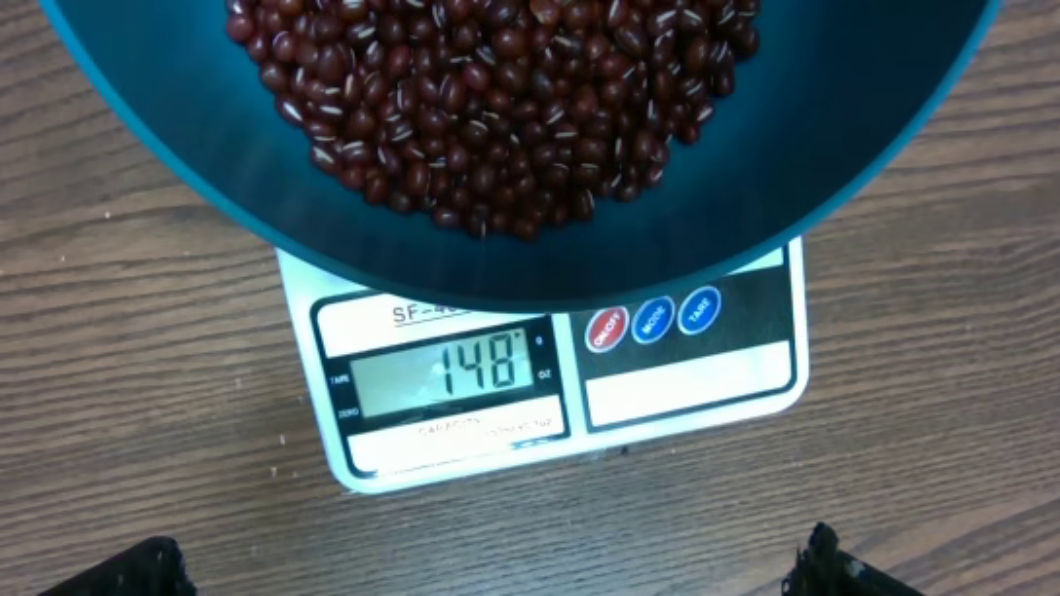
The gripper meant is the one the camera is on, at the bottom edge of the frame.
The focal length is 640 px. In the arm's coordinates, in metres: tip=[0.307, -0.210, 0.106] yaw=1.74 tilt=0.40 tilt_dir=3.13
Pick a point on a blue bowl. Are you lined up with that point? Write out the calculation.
Blue bowl: at (852, 74)
Going straight down, the gripper lands at: (472, 440)
Offset right in the image ≈ 0.072 m
Offset up in the image ≈ 0.087 m
Image right, in the arm's axes = (cos(yaw), sin(yaw)) = (cos(1.74), sin(1.74)) = (-0.168, 0.986)
Image up, in the arm's axes = (-sin(yaw), cos(yaw)) = (-0.986, -0.168)
Move = offset right · image right + offset up · image up = 0.072 · (-0.168, 0.986) + 0.087 · (-0.986, -0.168) = (-0.098, 0.056) m
Goal = tip + move = (0.307, -0.210) + (-0.098, 0.056) = (0.209, -0.154) m
Length of the move = √((-0.098)² + 0.056²) = 0.113 m
Lined up (within 0.02 m)? 0.113 ≥ 0.02, so no
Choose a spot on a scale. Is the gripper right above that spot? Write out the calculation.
Scale: at (456, 392)
Going straight down, the gripper lands at: (472, 440)
Offset right in the image ≈ -0.005 m
Offset up in the image ≈ 0.015 m
Image right, in the arm's axes = (cos(yaw), sin(yaw)) = (cos(1.74), sin(1.74)) = (-0.168, 0.986)
Image up, in the arm's axes = (-sin(yaw), cos(yaw)) = (-0.986, -0.168)
Move = offset right · image right + offset up · image up = -0.005 · (-0.168, 0.986) + 0.015 · (-0.986, -0.168) = (-0.014, -0.007) m
Goal = tip + move = (0.307, -0.210) + (-0.014, -0.007) = (0.293, -0.217) m
Length of the move = √((-0.014)² + (-0.007)²) = 0.016 m
Lined up (within 0.02 m)? 0.016 < 0.02, so yes
